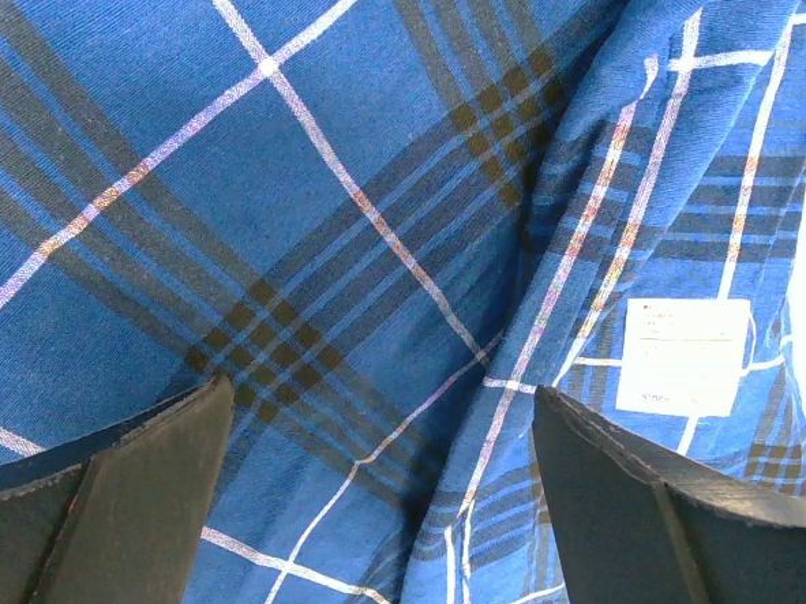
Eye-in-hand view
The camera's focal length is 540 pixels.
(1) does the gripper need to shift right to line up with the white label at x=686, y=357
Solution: yes
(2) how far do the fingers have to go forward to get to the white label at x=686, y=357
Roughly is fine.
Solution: around 4 cm
